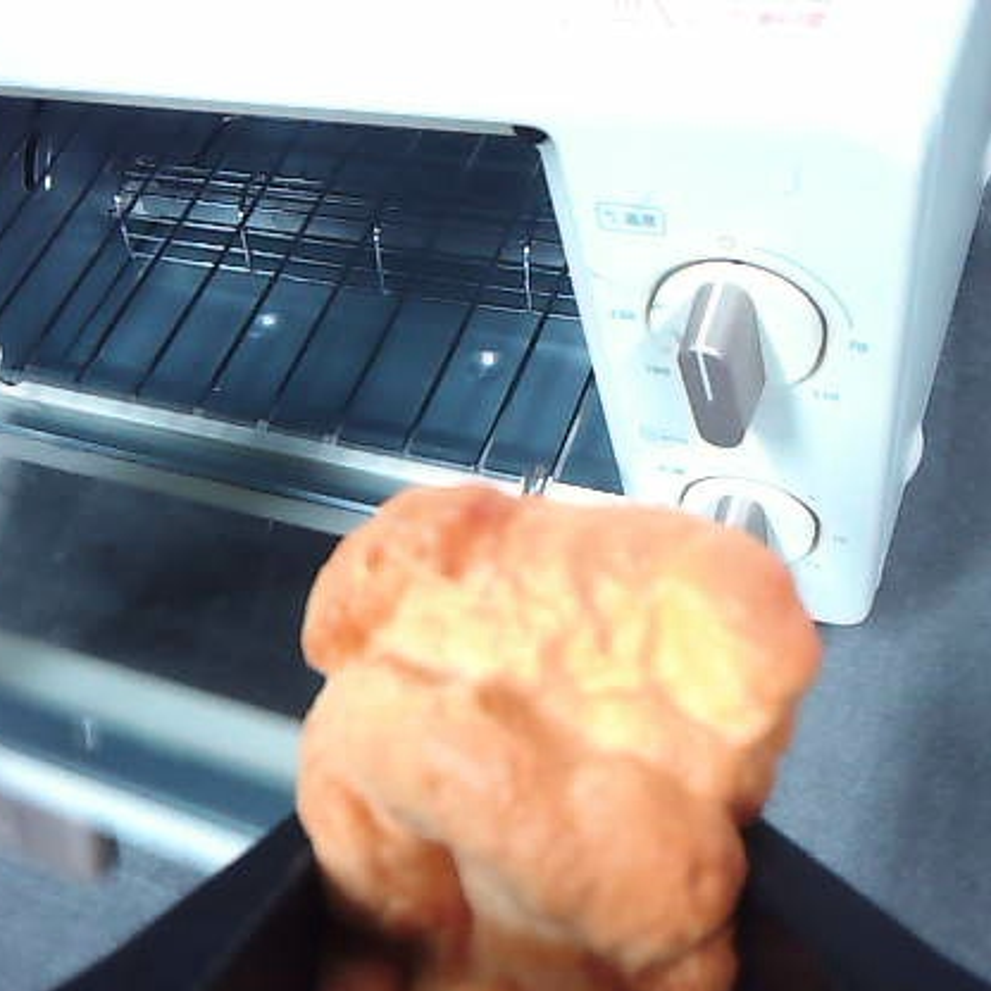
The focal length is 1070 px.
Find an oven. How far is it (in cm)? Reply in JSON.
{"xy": [787, 144], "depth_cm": 17.7}
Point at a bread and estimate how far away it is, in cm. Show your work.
Position in the image: (561, 689)
Endpoints: (298, 809), (741, 828)
Apparent size = sqrt((741 - 298)^2 + (828 - 809)^2) = 443 px
Real size: about 4.1 cm
Depth = focal length * real size / apparent size = 1070 * 4.1 / 443 = 9.9 cm
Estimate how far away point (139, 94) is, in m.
0.223
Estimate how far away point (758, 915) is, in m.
0.097
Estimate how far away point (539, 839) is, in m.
0.090
